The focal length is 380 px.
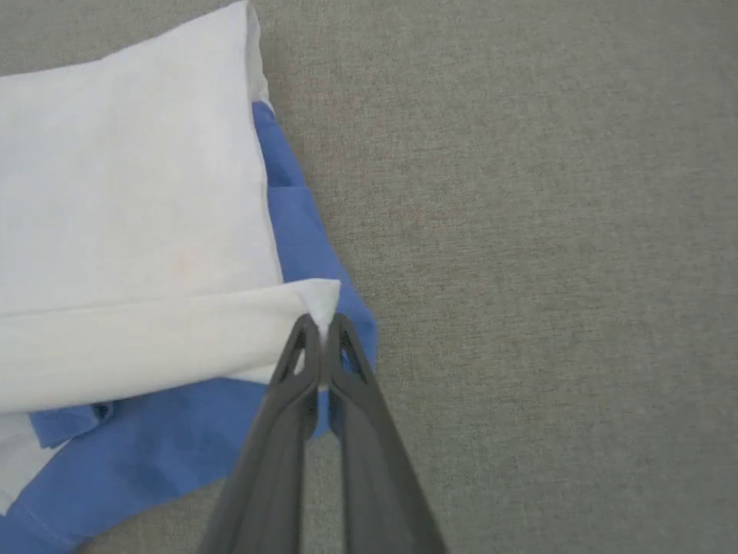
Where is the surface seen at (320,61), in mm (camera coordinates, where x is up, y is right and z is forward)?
(114, -26, 197)

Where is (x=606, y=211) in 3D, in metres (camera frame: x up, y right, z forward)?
(0.029, 0.102, 0.176)

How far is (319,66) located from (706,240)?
0.196m

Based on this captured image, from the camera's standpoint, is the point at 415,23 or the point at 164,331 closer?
the point at 164,331

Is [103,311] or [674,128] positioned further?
[674,128]

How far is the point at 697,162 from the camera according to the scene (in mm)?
188

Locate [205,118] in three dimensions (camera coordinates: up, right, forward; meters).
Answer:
(0.069, -0.071, 0.155)

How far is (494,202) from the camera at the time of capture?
17.3cm

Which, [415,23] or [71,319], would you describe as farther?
[415,23]

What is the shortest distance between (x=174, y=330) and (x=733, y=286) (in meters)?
0.223

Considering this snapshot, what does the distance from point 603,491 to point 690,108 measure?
7.31 inches

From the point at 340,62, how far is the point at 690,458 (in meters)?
0.232

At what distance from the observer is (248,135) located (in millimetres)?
150

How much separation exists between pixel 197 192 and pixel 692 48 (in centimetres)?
26.8

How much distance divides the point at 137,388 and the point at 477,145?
0.566ft

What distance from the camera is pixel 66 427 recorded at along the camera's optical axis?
13.2 cm

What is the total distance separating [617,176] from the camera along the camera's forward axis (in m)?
0.181

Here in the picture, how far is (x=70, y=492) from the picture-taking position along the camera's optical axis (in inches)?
5.24

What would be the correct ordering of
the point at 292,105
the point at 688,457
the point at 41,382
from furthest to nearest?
the point at 292,105 → the point at 688,457 → the point at 41,382

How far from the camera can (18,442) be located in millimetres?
139

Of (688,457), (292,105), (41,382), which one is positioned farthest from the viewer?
(292,105)

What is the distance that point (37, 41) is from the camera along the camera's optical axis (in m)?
0.203

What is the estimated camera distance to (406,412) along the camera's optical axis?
0.150m
